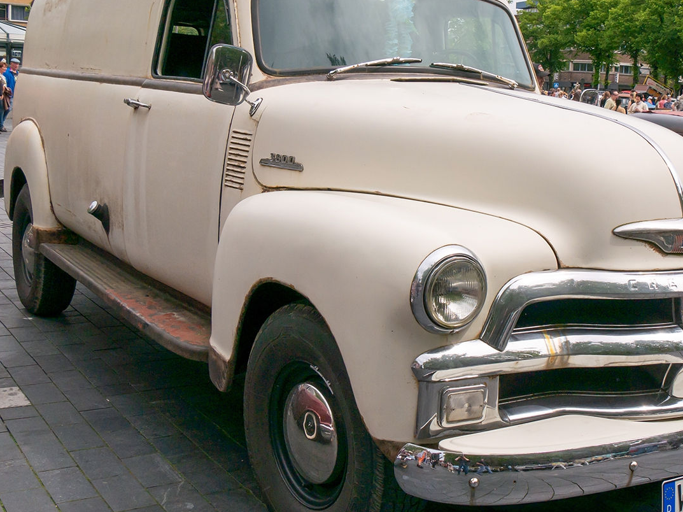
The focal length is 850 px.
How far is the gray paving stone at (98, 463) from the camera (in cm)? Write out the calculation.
Endpoints: (70, 453), (126, 473)
Real size ≈ 25.8 cm
Apparent size = √((126 - 70)² + (473 - 453)²) = 59 px
Depth = focal length × real size / apparent size = 850 × 25.8 / 59 = 371.7 cm
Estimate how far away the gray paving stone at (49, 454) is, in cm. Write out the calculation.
Endpoints: (17, 440), (73, 464)
Real size ≈ 27.1 cm
Apparent size = √((73 - 17)² + (464 - 440)²) = 61 px
Depth = focal length × real size / apparent size = 850 × 27.1 / 61 = 377.6 cm
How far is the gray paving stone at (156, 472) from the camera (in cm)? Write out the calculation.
Endpoints: (123, 460), (183, 480)
Real size ≈ 27.3 cm
Apparent size = √((183 - 123)² + (480 - 460)²) = 63 px
Depth = focal length × real size / apparent size = 850 × 27.3 / 63 = 368.3 cm
